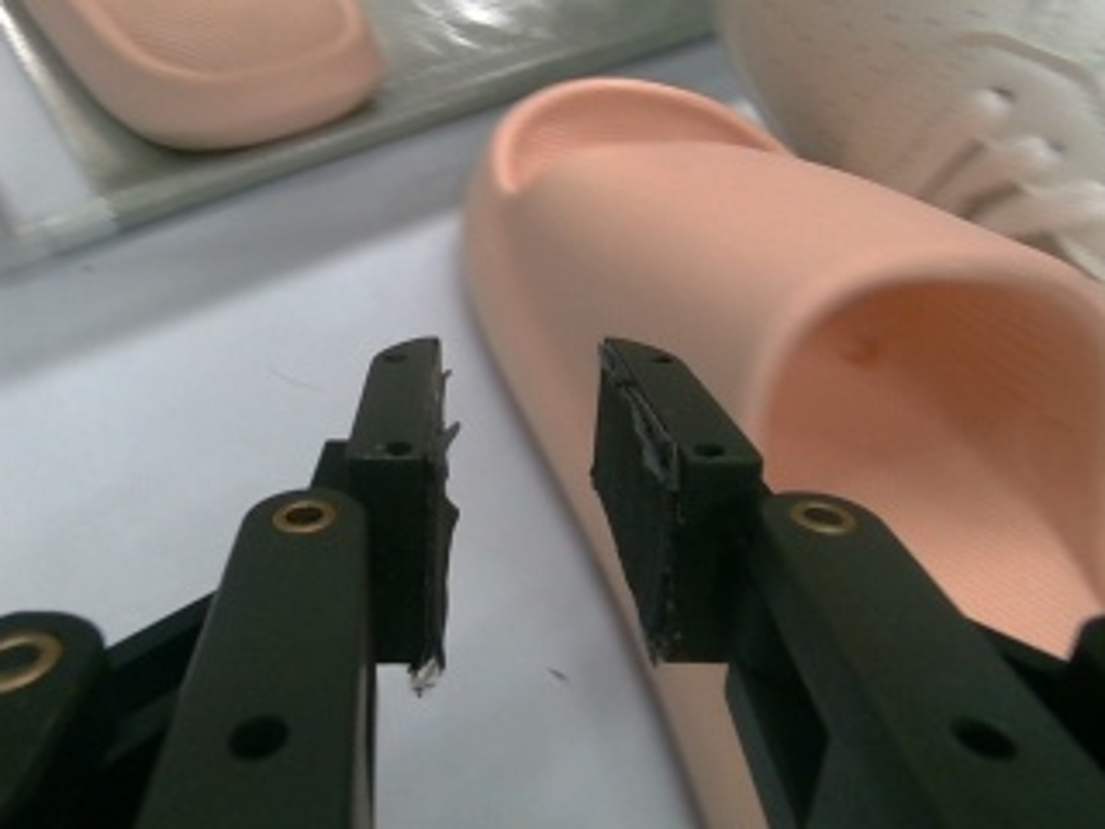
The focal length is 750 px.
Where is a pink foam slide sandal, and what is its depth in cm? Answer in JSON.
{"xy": [222, 74], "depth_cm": 20.7}
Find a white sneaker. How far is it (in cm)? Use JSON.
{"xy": [1013, 108], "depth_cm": 15.4}
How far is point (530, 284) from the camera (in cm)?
17.2
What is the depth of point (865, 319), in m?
0.178
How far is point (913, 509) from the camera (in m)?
0.172
